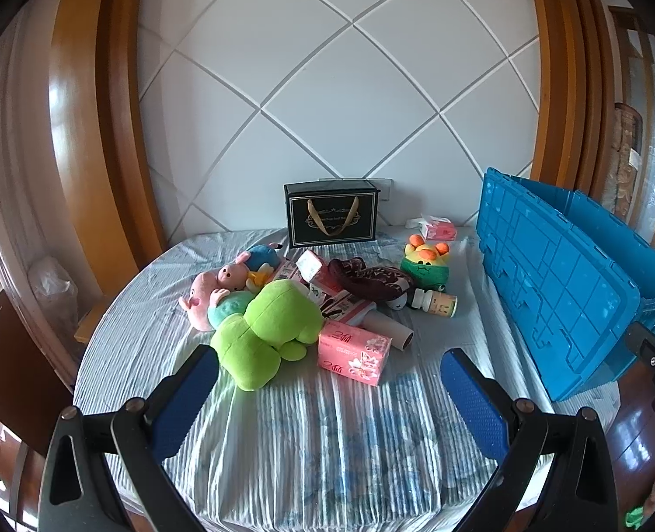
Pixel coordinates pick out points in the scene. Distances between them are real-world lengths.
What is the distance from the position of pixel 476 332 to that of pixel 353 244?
18.52 inches

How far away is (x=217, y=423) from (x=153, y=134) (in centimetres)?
90.5

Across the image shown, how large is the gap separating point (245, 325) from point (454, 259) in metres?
0.642

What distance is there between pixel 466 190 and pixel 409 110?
0.383 metres

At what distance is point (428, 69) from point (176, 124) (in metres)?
0.860

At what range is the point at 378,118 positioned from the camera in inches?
30.25

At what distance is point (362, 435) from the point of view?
1.176 feet

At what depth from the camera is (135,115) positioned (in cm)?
61.2

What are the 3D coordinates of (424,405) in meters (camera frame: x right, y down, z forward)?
(0.167, 0.239, 0.396)

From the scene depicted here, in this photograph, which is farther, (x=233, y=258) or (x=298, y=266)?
(x=233, y=258)

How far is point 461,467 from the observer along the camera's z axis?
289 mm

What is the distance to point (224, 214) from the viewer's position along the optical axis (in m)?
0.913

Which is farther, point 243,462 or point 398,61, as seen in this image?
point 398,61

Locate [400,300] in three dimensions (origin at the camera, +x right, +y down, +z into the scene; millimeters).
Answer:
(163, 77, 582)

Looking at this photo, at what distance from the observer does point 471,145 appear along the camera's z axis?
0.818 m

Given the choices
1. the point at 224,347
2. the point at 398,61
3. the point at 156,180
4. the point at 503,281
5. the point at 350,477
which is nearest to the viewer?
the point at 350,477

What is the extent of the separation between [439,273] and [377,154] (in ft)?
1.527

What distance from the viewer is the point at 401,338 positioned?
19.71 inches

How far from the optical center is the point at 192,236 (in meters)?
0.929

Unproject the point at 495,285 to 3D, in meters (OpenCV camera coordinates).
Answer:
(0.475, 0.054, 0.656)

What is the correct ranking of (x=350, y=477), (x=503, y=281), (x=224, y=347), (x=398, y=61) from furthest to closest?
(x=398, y=61) → (x=503, y=281) → (x=224, y=347) → (x=350, y=477)

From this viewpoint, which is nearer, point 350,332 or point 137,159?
point 350,332

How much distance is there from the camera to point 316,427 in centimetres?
37.2
